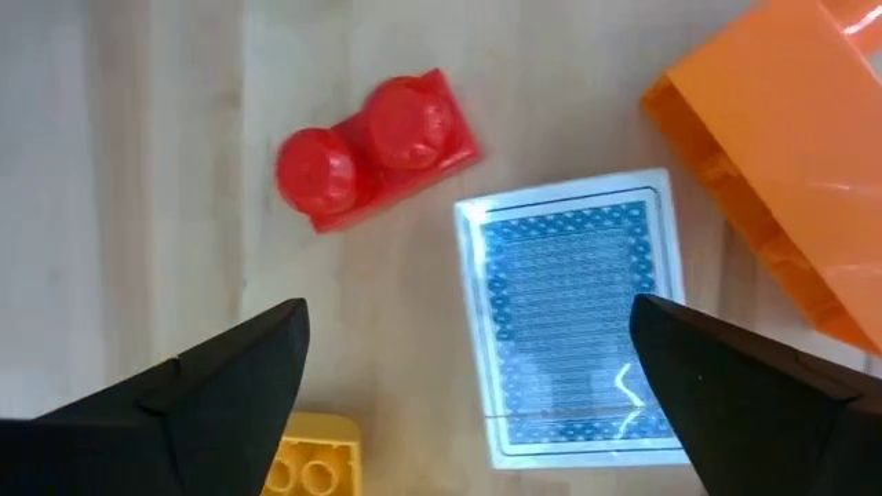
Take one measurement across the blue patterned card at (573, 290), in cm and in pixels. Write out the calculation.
True size ≈ 9.1 cm
Edges: (560, 182), (596, 468)
Size in pixels = √((596 − 560)² + (468 − 182)²) = 288 px
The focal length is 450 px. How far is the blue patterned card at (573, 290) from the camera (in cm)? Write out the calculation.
Distance = focal length × true size ÷ size in pixels = 450 × 9.1 ÷ 288 = 14.2 cm
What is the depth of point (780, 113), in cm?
11.3
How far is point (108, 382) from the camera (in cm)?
20.3
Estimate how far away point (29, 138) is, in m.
0.202
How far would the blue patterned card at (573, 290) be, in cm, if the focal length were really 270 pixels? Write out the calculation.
Distance = focal length × true size ÷ size in pixels = 270 × 9.1 ÷ 288 = 8.5 cm
